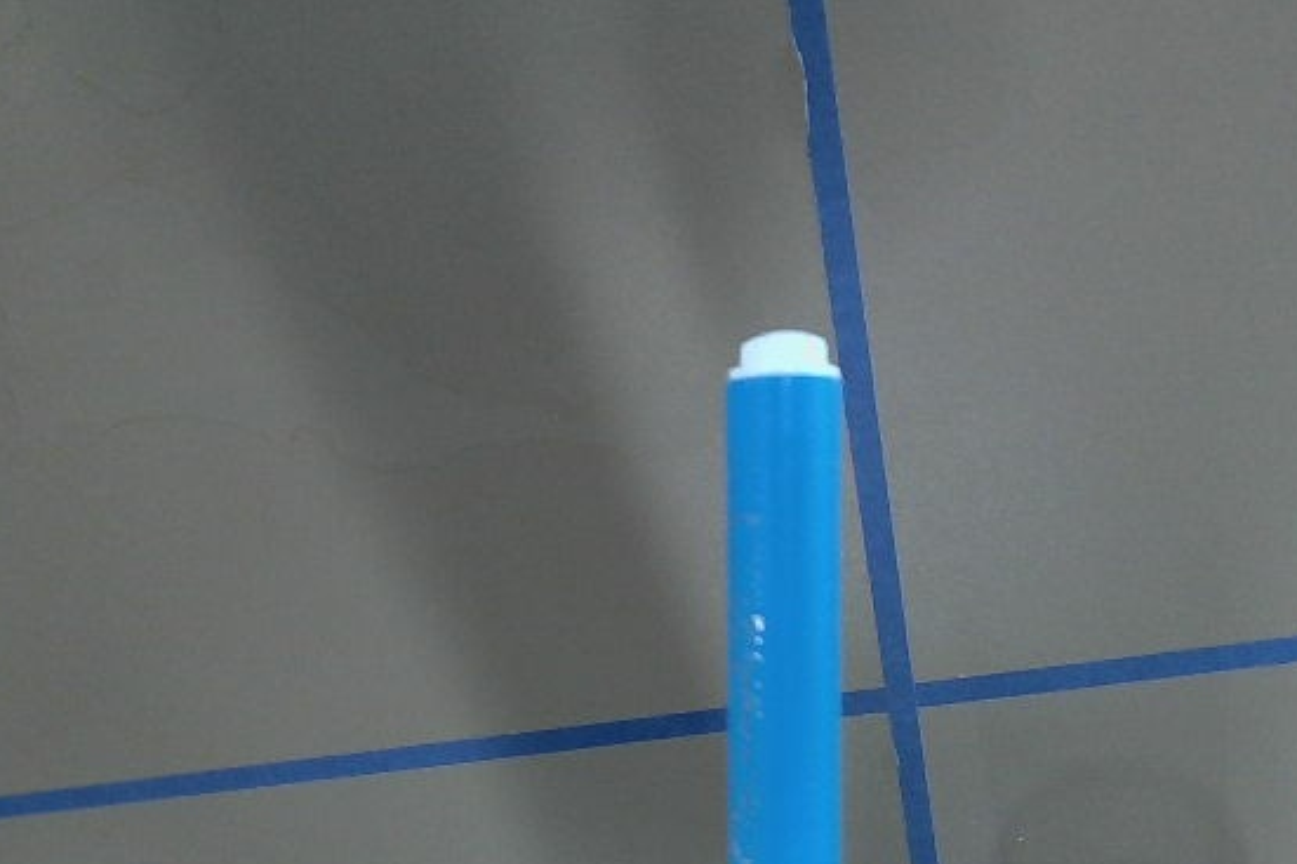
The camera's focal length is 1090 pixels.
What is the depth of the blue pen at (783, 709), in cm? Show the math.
Physical size ≈ 1.3 cm
Edges: (730, 709), (839, 709)
Apparent size = 839 - 730 = 109 px
Distance = focal length * physical size / apparent size = 1090 * 1.3 / 109 = 13.0 cm
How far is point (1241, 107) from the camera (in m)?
0.306
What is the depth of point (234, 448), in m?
0.370
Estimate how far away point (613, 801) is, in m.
0.411
